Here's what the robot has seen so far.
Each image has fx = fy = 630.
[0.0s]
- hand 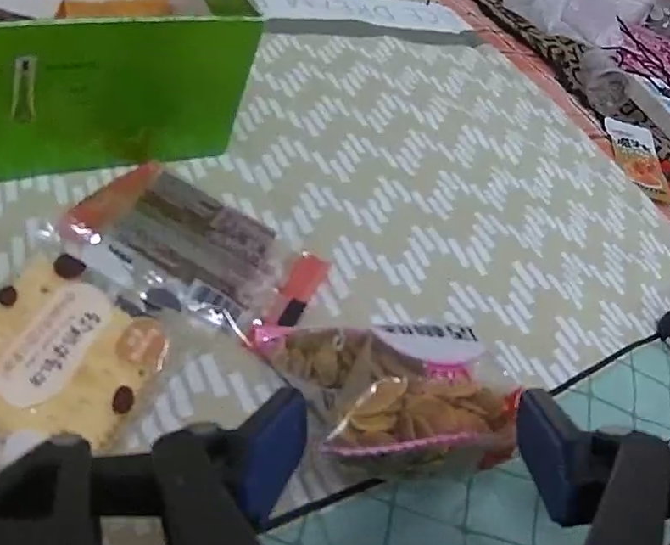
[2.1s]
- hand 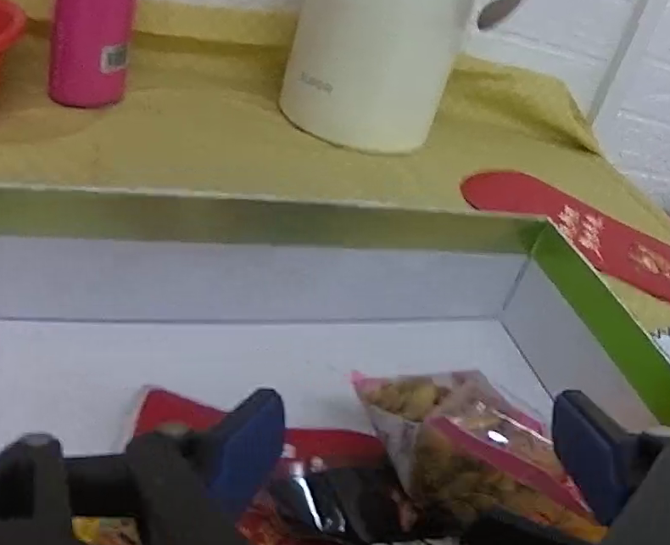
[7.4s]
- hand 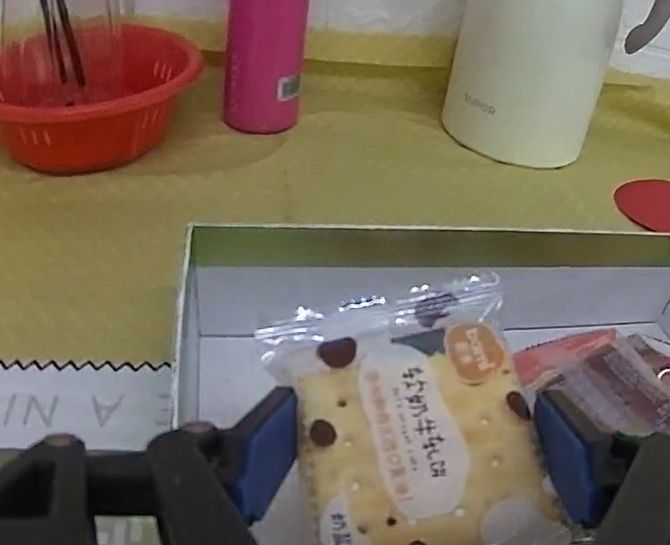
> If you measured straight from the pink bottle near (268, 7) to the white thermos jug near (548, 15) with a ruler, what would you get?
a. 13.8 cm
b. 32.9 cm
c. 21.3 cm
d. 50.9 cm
c
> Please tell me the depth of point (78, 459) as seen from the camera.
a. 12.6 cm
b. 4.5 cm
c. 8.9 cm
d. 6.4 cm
c
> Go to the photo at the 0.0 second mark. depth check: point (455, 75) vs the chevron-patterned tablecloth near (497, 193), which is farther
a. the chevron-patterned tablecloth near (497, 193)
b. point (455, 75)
b
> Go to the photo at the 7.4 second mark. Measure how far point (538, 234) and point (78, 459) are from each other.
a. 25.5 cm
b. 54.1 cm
a
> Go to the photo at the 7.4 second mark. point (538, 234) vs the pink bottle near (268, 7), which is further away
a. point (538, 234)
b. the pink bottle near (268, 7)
b
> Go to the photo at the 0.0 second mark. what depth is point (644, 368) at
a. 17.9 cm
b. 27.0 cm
b
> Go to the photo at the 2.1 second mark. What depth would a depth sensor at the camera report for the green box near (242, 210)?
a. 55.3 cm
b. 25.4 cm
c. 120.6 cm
b
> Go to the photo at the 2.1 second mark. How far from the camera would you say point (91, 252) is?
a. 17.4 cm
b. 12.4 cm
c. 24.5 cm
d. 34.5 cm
c
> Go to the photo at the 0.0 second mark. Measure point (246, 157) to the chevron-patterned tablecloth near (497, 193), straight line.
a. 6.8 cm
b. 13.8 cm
b
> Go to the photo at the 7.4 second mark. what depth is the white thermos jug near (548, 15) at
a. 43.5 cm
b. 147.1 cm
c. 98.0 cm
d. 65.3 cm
a
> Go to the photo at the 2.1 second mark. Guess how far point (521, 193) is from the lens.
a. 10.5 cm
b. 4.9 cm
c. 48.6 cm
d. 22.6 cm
c
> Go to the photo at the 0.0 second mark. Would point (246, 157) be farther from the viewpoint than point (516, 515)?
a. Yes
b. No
a
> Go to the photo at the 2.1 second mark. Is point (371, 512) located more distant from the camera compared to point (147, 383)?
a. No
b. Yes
a
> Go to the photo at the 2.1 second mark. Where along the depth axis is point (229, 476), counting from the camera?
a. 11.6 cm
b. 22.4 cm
a
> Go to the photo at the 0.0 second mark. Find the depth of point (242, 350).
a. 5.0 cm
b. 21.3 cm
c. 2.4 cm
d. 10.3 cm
b
